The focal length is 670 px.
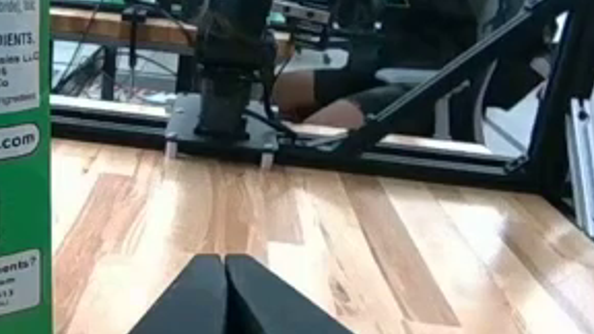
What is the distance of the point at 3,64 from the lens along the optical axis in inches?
4.93

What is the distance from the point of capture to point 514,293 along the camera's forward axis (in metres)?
0.565

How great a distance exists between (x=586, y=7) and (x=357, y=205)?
1.014 ft

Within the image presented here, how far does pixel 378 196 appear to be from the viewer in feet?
2.380

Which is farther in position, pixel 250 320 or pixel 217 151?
pixel 217 151

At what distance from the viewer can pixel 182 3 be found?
0.583m

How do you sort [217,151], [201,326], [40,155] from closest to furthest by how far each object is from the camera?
[201,326], [40,155], [217,151]

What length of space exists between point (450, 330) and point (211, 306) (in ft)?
1.426

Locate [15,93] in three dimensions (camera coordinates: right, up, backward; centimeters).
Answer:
(-5.7, 1.5, -12.9)

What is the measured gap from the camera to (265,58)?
2.380 ft

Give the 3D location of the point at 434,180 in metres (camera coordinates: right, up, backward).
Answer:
(0.150, -0.015, -0.799)

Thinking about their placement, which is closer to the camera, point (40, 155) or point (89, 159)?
point (40, 155)

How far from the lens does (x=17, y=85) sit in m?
0.128

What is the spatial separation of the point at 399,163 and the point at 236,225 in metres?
0.260

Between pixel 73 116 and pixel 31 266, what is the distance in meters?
0.677

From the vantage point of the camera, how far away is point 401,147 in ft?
2.727

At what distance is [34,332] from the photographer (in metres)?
0.150

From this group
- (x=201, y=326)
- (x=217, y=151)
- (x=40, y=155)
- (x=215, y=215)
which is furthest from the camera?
(x=217, y=151)

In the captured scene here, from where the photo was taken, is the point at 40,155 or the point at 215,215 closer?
the point at 40,155

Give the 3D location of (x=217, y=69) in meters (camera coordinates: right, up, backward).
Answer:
(-0.089, 0.108, -0.732)

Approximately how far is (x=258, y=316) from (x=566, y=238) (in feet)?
2.195

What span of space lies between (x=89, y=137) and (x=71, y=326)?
37.6 centimetres

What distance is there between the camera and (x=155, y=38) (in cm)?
171.8
